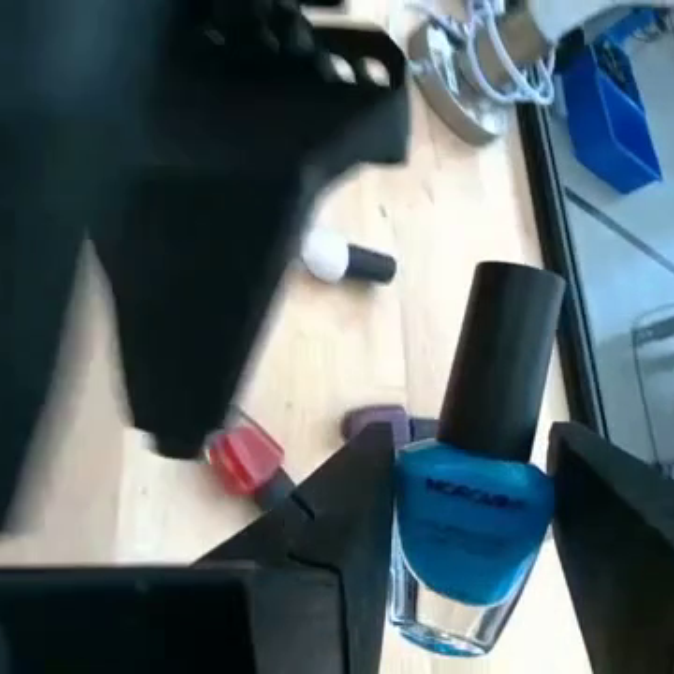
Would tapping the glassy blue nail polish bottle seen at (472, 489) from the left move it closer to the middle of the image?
no
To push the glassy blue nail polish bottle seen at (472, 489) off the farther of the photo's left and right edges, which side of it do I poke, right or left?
right
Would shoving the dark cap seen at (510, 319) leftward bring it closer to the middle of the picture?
yes
